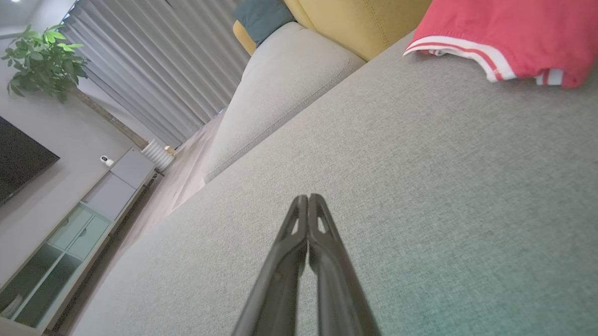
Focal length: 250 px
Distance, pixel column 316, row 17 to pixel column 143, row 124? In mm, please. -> Straight line: 3665 mm.
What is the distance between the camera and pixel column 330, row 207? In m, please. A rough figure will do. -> Estimated at 0.21 m.
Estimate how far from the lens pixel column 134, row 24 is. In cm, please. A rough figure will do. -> It's 326 cm away.
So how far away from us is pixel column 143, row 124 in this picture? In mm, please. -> Roughly 3859 mm.
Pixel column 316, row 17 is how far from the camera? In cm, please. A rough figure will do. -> Approximately 113 cm.
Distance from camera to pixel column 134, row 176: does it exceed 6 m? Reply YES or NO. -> NO
